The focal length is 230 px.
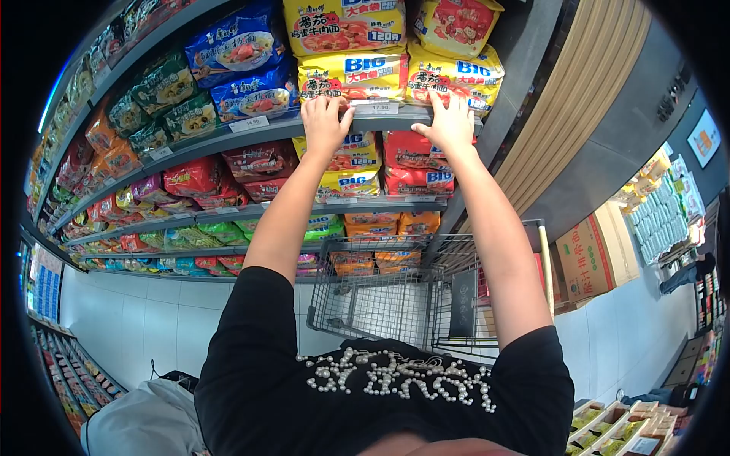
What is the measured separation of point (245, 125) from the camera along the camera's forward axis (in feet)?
1.377

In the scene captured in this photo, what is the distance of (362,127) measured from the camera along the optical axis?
50.2cm

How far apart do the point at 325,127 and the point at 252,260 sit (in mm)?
276

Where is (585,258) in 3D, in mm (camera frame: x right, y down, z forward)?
(1014, 65, 795)

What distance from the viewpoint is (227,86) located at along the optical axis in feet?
1.004

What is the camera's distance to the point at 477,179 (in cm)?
33.5

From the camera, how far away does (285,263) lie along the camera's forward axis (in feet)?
0.986

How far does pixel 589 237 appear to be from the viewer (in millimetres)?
754

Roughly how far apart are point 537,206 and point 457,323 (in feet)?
1.847

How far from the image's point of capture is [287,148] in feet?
1.954

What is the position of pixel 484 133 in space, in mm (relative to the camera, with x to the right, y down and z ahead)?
(281, -291, 515)

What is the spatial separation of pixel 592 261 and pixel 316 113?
4.024 ft

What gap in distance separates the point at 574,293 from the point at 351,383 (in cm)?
122.7

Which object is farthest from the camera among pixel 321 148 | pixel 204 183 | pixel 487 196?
pixel 204 183

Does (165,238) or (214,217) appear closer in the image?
(214,217)

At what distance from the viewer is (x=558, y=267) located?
1.050m

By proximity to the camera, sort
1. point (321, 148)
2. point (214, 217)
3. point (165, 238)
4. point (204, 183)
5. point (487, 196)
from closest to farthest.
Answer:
1. point (487, 196)
2. point (321, 148)
3. point (204, 183)
4. point (214, 217)
5. point (165, 238)

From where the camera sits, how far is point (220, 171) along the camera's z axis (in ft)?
2.010

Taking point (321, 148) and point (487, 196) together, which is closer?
point (487, 196)

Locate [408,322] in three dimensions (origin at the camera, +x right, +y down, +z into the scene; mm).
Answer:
(156, 377, 1092)

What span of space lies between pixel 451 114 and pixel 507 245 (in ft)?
0.901

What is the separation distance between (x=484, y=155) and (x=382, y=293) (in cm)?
83.5
